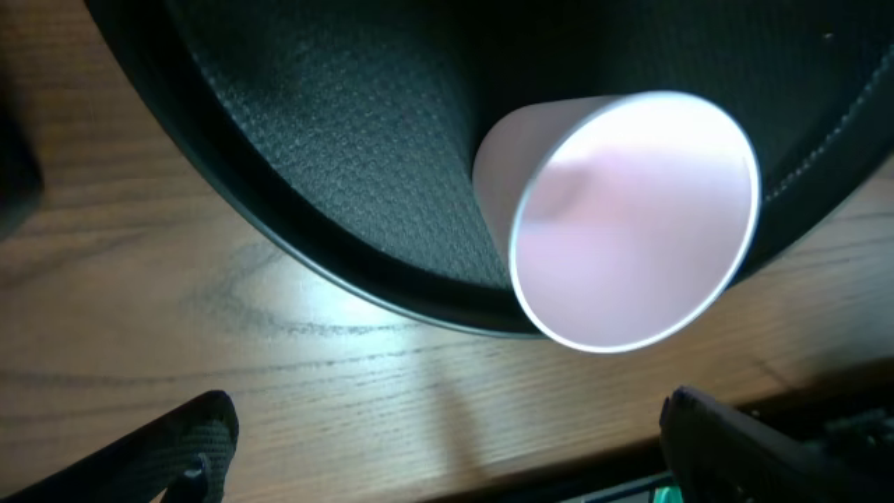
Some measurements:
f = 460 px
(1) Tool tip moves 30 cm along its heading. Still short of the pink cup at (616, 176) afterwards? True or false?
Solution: False
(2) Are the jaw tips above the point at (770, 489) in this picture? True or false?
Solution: True
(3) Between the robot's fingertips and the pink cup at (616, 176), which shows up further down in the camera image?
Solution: The robot's fingertips
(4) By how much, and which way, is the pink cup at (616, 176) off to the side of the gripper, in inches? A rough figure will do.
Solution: right: 3
